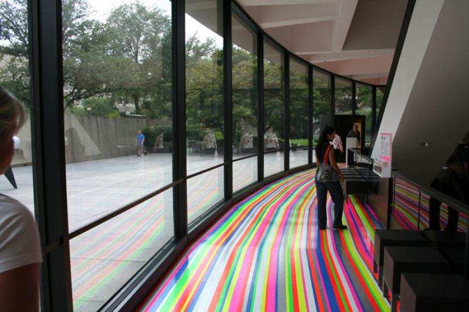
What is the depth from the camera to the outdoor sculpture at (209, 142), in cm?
586.3
